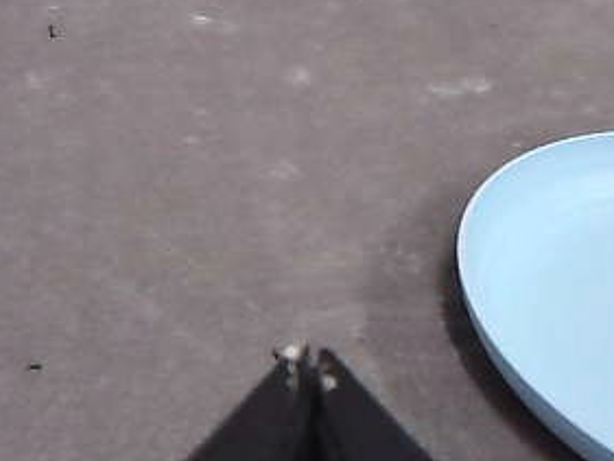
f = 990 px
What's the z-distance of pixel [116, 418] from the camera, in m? Estimated at 0.285 m.
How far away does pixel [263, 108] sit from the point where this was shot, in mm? It's roughly 445 mm from the lens.
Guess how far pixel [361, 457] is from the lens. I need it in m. Pixel [361, 457] sits about 0.100 m away.
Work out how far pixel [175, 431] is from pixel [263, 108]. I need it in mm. That's roughly 198 mm.
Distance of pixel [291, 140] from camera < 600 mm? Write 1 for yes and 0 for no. 1
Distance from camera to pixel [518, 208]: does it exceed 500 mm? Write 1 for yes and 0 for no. 0
